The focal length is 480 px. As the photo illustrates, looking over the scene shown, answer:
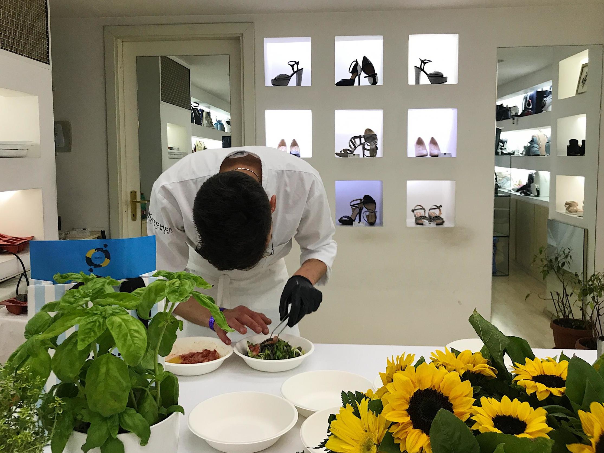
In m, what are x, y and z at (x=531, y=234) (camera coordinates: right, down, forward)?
(1.57, 0.06, 3.31)

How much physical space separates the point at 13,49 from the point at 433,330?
114 inches

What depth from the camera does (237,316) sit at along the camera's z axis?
4.95 ft

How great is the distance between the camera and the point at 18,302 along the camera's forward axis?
4.16 ft

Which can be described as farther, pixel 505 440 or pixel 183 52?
pixel 183 52

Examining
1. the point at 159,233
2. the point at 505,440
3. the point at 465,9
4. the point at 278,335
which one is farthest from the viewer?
the point at 465,9

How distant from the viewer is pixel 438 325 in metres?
3.27

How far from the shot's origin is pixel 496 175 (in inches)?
127

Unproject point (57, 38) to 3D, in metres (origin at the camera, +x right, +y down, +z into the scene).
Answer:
(-1.64, -1.26, 3.25)

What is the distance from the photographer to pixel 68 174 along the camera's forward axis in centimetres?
333

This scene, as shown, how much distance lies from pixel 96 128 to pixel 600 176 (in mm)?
3356

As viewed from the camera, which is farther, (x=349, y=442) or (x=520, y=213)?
(x=520, y=213)

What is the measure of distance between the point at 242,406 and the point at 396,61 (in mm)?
2632

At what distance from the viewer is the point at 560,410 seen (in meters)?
0.50

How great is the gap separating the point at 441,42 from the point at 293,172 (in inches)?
78.0

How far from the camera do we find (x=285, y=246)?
2.00m

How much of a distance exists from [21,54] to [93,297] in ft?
7.28

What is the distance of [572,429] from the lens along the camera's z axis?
0.46m

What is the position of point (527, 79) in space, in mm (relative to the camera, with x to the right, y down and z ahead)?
(1470, -960, 3152)

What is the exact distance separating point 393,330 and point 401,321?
82mm

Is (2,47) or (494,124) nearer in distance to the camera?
(2,47)

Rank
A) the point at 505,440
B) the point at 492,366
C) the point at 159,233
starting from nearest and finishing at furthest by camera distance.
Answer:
the point at 505,440 → the point at 492,366 → the point at 159,233

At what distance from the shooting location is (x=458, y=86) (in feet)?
10.2
